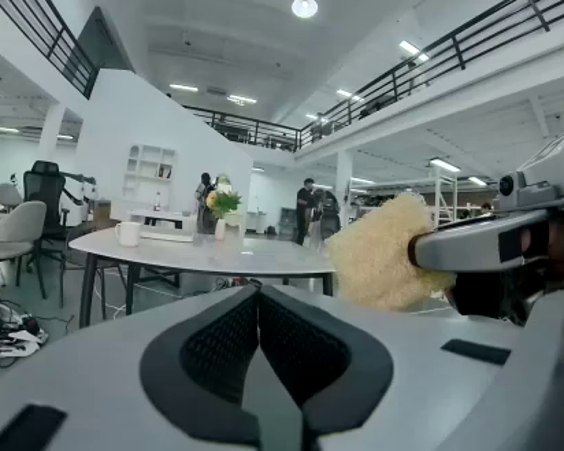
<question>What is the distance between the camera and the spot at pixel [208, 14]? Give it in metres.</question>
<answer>3.016 metres</answer>
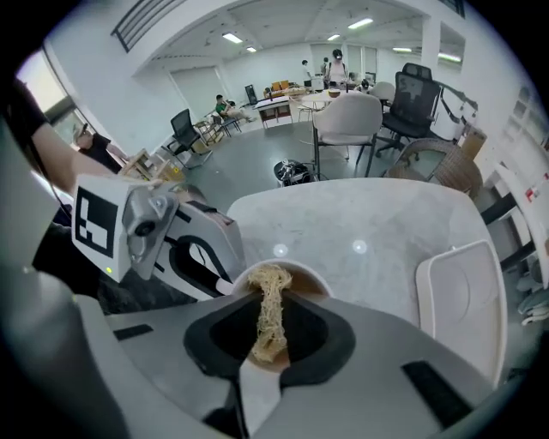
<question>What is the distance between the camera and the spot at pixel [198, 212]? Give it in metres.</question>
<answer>0.103 metres</answer>
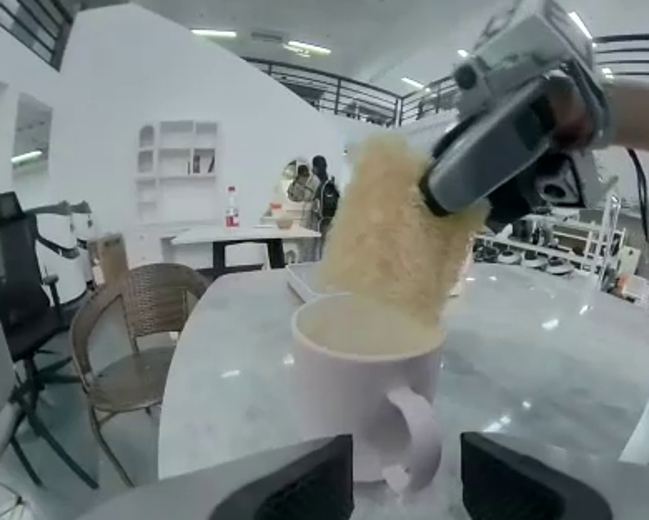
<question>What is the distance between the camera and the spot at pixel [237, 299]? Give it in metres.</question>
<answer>0.422 metres</answer>
